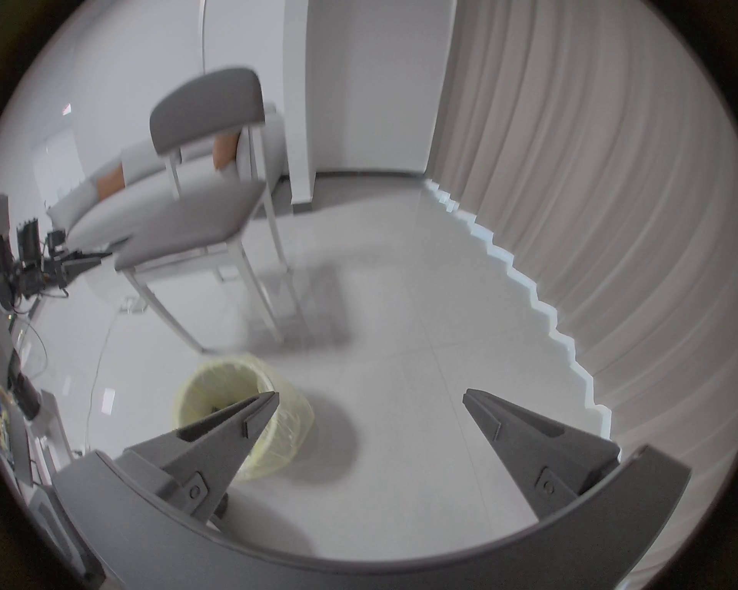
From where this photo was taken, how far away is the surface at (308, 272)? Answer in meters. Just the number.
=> 0.886
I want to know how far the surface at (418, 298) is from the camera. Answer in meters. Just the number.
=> 0.823
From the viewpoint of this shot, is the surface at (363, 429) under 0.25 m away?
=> No
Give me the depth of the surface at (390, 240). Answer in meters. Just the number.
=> 1.093
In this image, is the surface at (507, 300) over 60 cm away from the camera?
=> Yes
